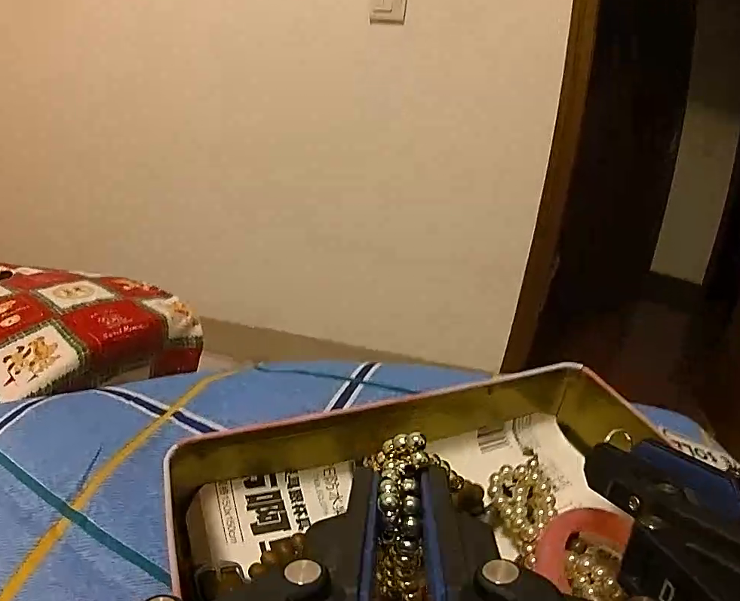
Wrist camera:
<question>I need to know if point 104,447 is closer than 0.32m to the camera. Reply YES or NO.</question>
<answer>YES</answer>
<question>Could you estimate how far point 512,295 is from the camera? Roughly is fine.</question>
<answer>1.23m</answer>
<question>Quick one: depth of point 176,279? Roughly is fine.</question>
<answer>1.41m</answer>
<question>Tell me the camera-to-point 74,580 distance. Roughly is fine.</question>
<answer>0.13m</answer>
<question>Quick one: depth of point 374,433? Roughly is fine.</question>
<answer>0.20m</answer>
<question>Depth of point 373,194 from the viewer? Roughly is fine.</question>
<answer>1.20m</answer>
